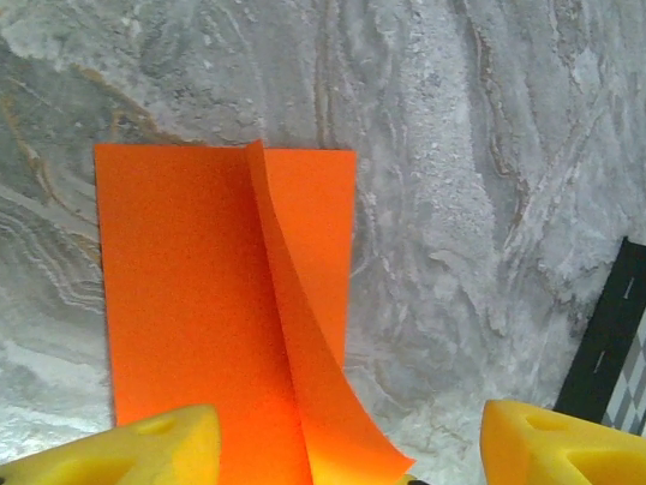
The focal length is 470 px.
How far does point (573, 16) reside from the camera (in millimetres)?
301

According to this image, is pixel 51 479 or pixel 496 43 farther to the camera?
pixel 496 43

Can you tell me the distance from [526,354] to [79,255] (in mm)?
326

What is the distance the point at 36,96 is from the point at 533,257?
0.31 m

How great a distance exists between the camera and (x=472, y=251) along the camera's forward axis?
0.27 metres

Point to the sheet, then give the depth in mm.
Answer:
[191, 322], 155 mm

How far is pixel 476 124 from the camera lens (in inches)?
9.79

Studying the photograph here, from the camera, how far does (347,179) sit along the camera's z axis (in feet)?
0.63

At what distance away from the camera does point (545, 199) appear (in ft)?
1.07

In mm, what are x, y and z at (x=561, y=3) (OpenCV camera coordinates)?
(148, -149, 288)

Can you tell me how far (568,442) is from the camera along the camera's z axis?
0.07 meters

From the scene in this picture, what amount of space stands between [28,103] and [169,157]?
0.04 meters

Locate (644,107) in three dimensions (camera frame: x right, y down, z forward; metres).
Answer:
(0.307, -0.129, 0.436)

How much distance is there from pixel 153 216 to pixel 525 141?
0.775 feet

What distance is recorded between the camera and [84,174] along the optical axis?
0.13 metres

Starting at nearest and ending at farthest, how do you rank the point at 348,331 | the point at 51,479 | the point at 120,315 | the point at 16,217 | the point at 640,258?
1. the point at 51,479
2. the point at 16,217
3. the point at 120,315
4. the point at 348,331
5. the point at 640,258

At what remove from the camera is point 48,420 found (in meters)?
0.13

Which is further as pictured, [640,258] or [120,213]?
[640,258]
